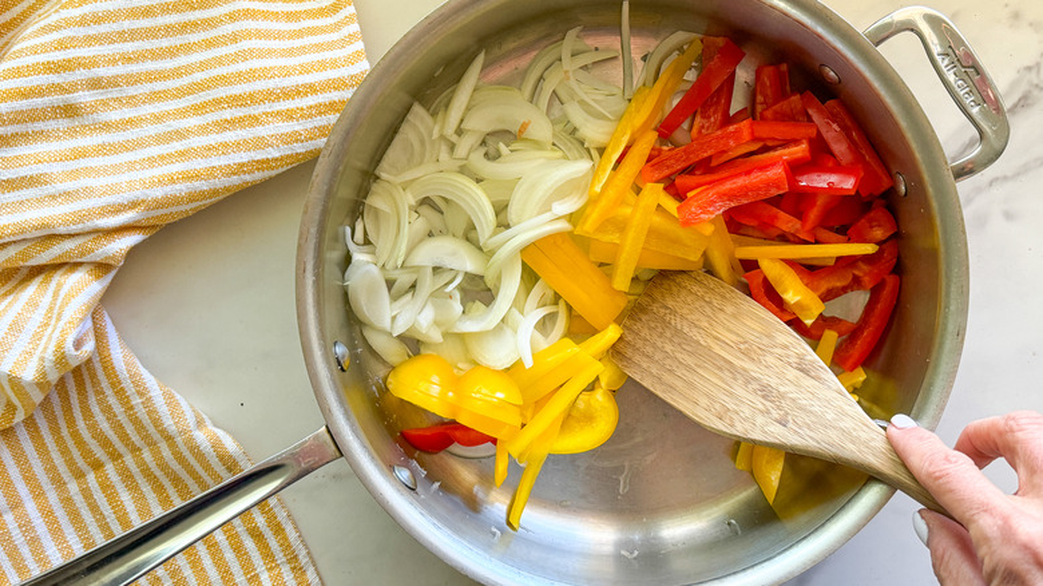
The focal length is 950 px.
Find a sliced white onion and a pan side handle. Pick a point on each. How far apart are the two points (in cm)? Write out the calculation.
Sliced white onion: at (510, 163), depth: about 46.7 cm
Pan side handle: at (955, 79), depth: about 41.1 cm
Offset across the image: about 19.5 cm
Depth offset = 46.7 - 41.1 = 5.6 cm
Distance = sqrt(offset across the image^2 + depth offset^2) = sqrt(19.5^2 + 5.6^2) = 20.3 cm
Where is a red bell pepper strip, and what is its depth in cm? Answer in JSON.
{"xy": [745, 165], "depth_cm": 44.6}
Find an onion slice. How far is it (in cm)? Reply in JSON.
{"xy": [459, 197], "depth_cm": 46.4}
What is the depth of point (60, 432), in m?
0.468
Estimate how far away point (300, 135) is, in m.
0.454
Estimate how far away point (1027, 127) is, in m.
0.486
